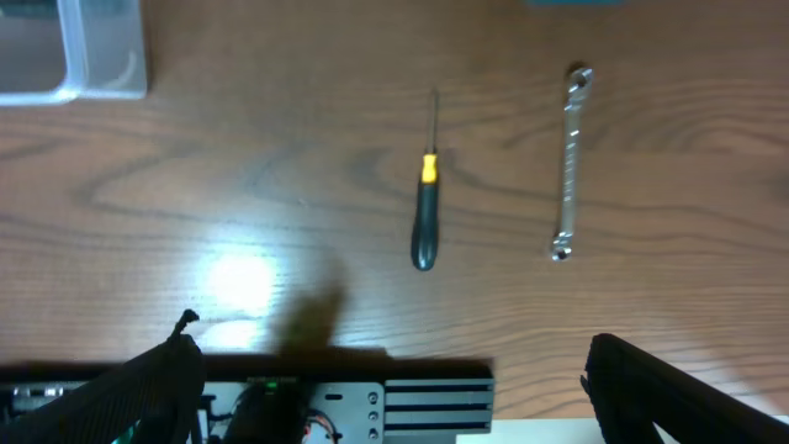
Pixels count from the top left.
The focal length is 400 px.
Which side of the fingers is the screwdriver on, and how far over in cm?
Measured left/right from the fingertips, the screwdriver sits 2.8 centimeters right.
how much further does the gripper need to advance to be level with the screwdriver
I need it in cm.
The remaining forward travel before the fingers are even with the screwdriver is 23.7 centimeters.
